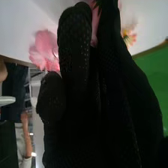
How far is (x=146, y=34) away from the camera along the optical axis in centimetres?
19.0

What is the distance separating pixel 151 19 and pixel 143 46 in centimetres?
11.7

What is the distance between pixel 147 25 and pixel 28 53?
0.23 meters

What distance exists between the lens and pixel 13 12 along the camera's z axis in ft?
0.31

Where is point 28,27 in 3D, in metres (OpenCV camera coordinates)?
(-0.077, -0.043, 0.115)

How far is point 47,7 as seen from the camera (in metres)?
0.10

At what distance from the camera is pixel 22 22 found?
0.11 meters

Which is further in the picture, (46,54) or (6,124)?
(6,124)

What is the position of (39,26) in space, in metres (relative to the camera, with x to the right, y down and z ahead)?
(-0.063, -0.044, 0.117)

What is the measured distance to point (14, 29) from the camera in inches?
4.45

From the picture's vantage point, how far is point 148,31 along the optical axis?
18.4 centimetres

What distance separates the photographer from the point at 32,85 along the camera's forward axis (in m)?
2.45

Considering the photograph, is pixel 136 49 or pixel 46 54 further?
pixel 136 49

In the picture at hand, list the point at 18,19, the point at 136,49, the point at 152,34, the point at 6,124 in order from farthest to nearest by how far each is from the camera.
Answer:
the point at 6,124, the point at 136,49, the point at 152,34, the point at 18,19

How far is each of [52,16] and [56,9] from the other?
0.033 ft

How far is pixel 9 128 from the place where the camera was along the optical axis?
679mm

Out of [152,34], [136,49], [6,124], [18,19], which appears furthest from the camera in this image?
[6,124]

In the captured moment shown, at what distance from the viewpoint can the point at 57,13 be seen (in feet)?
0.35

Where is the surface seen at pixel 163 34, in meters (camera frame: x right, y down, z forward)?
(0.196, -0.068, 0.210)

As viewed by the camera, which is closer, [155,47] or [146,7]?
[146,7]

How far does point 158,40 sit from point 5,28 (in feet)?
1.10

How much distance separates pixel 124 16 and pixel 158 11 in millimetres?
58
